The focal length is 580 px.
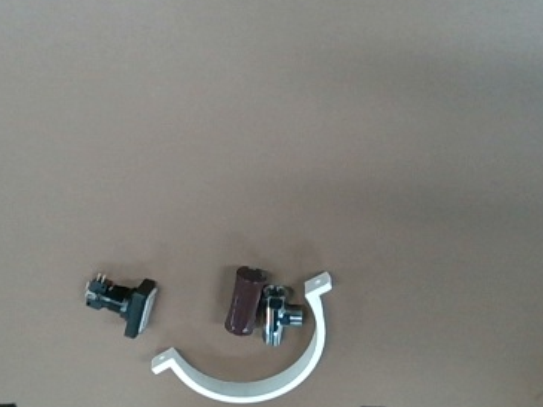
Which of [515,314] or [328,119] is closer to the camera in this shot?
[328,119]

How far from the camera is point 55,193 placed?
1.700 feet

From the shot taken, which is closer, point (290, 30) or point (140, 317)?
point (290, 30)

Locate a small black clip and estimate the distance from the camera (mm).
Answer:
(124,302), 537 mm

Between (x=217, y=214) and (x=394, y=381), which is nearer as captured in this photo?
(x=217, y=214)

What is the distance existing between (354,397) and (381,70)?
1.096 ft

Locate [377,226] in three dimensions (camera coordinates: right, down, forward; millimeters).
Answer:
(97, 22, 543)

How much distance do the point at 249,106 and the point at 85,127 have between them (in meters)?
0.145

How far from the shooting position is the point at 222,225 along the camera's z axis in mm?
536

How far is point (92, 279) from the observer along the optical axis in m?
0.548

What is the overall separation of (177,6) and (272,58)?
0.089 metres

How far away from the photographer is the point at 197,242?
21.30 inches

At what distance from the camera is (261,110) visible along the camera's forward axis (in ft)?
1.648

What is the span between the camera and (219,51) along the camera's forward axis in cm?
48.5

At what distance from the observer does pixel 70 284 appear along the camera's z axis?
55.0 centimetres

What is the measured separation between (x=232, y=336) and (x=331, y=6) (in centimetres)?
32.2

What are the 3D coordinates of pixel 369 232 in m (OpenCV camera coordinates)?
(0.090, 0.027, 0.545)

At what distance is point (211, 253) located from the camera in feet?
1.789

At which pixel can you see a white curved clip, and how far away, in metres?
(246, 392), 0.582 metres
